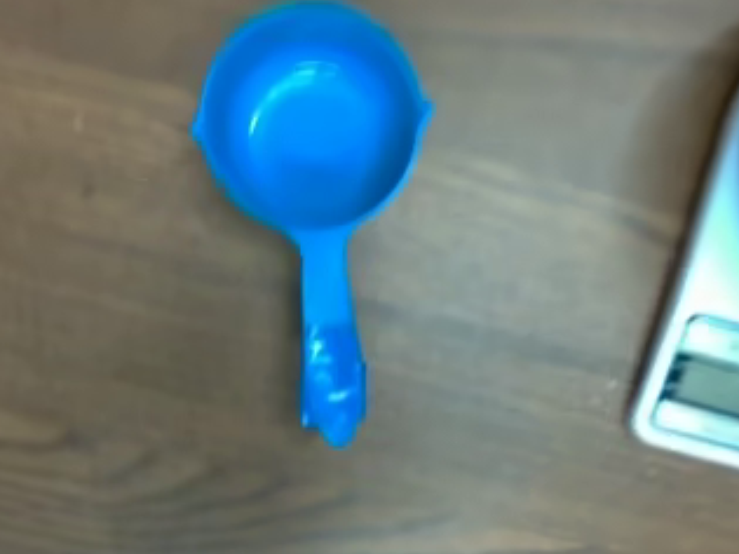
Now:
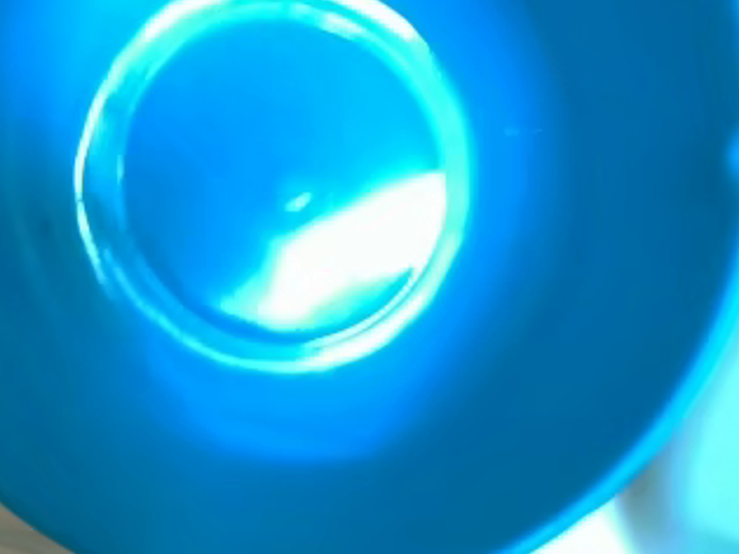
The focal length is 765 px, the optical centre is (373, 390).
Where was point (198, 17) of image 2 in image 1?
out of view
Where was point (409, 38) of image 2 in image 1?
out of view
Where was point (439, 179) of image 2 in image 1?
out of view
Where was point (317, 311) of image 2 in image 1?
out of view
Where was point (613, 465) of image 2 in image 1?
moved
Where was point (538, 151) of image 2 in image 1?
out of view
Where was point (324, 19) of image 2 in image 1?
out of view
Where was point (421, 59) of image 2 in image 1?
out of view
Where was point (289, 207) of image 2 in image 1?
out of view
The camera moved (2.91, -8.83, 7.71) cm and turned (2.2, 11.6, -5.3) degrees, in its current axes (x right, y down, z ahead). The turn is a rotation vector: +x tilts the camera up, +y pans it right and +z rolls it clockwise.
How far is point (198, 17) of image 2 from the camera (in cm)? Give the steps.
Same point in image 1: out of view, so can't triangulate
Estimated depth ≈ 10.2 cm
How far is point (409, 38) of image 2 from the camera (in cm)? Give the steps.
Same point in image 1: out of view, so can't triangulate
Estimated depth ≈ 10.5 cm
